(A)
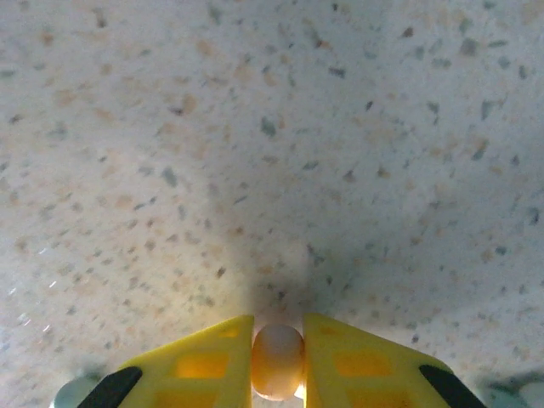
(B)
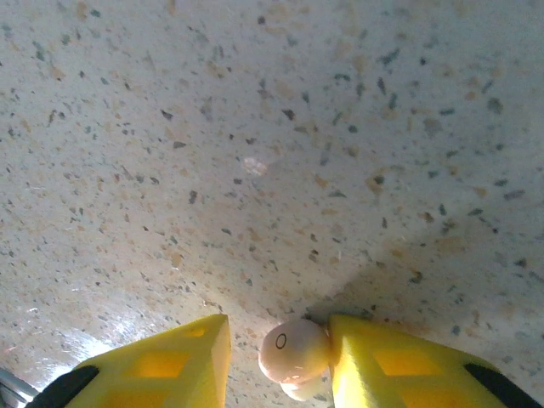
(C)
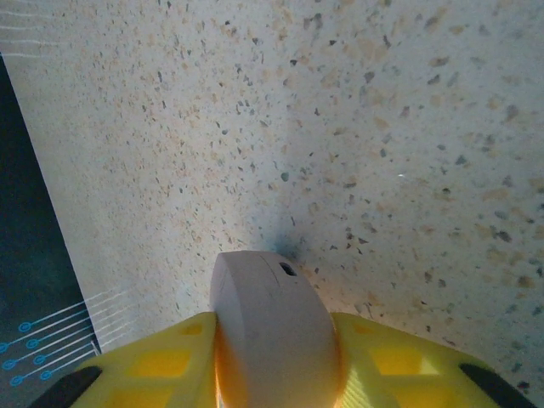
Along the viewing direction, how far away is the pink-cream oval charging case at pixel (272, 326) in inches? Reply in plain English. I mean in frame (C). It's about 3.0 in away.
